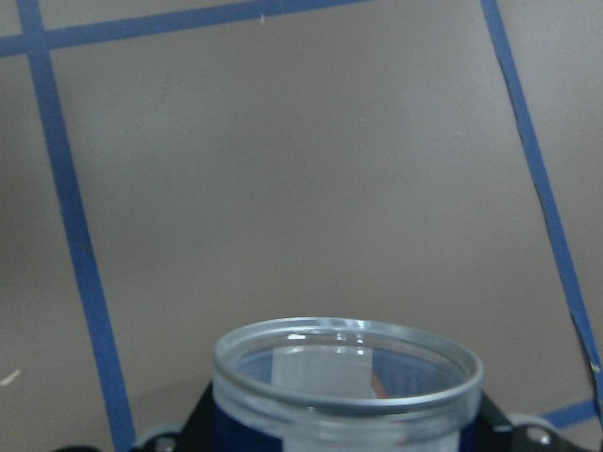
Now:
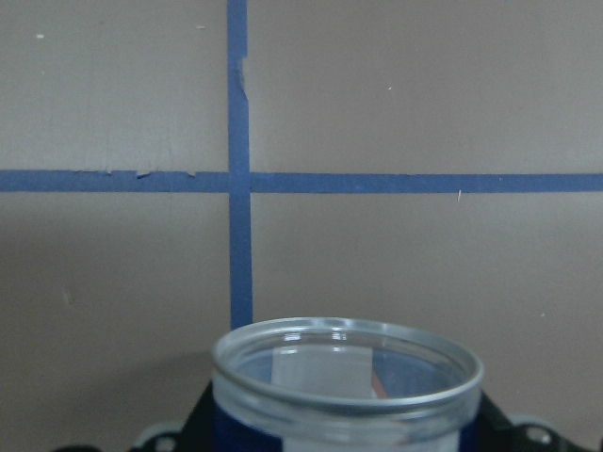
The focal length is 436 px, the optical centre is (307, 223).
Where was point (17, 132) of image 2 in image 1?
out of view
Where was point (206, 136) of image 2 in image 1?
out of view
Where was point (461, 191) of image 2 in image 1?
[261, 15]
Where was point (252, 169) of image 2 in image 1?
[49, 28]
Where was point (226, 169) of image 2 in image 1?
[24, 32]
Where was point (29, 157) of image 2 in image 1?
out of view
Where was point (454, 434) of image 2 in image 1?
on the gripper
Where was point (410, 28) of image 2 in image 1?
out of view
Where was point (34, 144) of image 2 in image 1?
out of view
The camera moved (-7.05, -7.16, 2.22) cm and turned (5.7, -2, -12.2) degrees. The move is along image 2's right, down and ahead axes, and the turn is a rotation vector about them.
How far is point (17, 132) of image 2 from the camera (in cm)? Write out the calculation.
In image 1: out of view, so can't triangulate
Depth by eye ≈ 18.6 cm
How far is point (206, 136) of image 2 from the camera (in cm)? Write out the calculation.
In image 1: out of view, so can't triangulate
Depth by eye ≈ 19.6 cm
